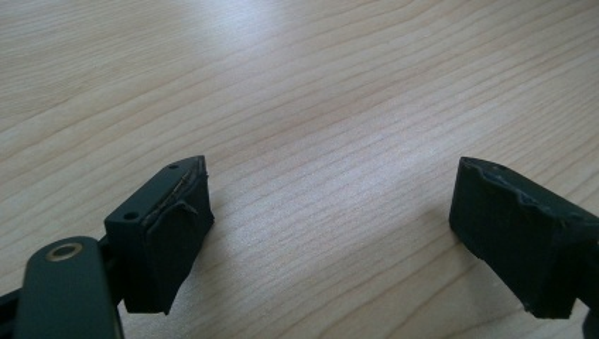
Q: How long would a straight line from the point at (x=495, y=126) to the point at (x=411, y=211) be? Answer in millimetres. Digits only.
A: 51
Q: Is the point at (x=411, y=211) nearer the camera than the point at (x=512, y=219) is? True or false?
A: false
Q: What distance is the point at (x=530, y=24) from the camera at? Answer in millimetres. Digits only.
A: 142
